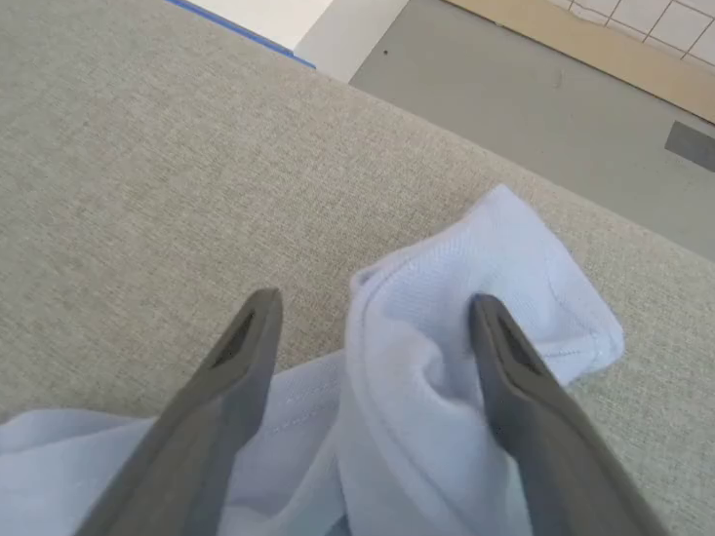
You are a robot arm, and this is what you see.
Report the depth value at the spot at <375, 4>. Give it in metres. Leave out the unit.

0.588

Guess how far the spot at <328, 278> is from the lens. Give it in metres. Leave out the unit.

0.155

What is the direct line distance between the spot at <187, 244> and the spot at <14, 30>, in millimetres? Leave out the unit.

133

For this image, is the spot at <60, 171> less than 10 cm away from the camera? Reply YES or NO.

NO

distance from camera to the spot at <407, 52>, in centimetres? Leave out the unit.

65.7

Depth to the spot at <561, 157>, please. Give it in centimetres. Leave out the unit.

60.0

